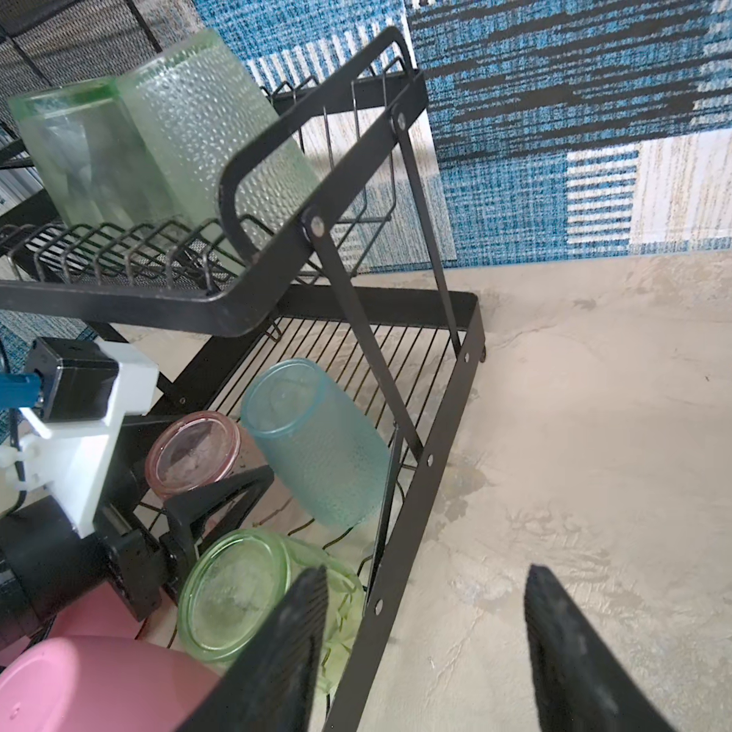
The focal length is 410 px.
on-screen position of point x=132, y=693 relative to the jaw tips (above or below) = Below
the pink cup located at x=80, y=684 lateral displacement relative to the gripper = 164 mm to the left
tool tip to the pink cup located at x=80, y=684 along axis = 51 mm
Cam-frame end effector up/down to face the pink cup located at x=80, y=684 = Down
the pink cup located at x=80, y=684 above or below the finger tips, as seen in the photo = Below
